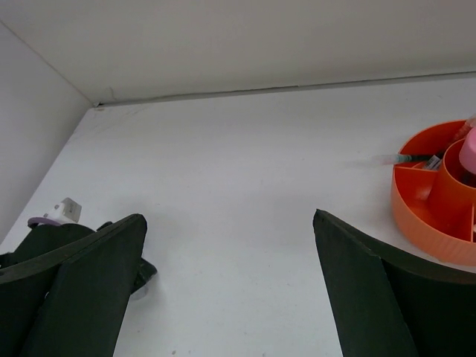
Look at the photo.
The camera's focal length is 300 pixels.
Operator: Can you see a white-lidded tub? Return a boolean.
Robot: false
